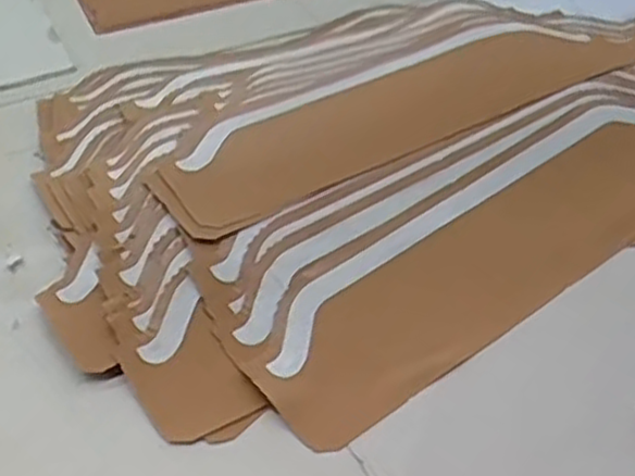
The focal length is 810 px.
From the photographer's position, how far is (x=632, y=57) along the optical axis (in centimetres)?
67.6

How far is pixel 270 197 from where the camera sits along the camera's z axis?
1.824ft

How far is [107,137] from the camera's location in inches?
23.94

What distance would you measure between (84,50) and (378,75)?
25.8cm

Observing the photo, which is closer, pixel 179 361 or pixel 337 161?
pixel 179 361

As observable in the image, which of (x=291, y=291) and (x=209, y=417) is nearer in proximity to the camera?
(x=209, y=417)

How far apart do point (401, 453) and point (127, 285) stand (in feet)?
0.63

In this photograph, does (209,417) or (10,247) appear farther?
(10,247)

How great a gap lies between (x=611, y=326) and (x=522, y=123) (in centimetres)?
17.4

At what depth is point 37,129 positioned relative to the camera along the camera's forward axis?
2.069 ft

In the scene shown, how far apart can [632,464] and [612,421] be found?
29mm

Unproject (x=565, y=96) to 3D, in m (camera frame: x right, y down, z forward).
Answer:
(0.189, -0.107, 0.625)

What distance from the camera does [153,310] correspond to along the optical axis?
48.2 cm

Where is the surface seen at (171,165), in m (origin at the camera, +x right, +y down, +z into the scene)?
(-0.099, -0.048, 0.551)

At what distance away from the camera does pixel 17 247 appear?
0.54m

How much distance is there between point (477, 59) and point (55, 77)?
0.35 m

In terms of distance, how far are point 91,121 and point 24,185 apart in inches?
3.04

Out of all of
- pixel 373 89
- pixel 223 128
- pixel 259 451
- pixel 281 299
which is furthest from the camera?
pixel 373 89

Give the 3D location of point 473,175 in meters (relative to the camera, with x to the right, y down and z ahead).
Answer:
(0.110, -0.044, 0.576)

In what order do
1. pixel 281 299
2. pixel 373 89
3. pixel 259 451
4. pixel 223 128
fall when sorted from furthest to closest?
1. pixel 373 89
2. pixel 223 128
3. pixel 281 299
4. pixel 259 451

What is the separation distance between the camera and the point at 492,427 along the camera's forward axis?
0.45 meters

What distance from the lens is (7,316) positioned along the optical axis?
0.50 meters

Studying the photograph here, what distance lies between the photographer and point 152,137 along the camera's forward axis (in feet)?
1.94
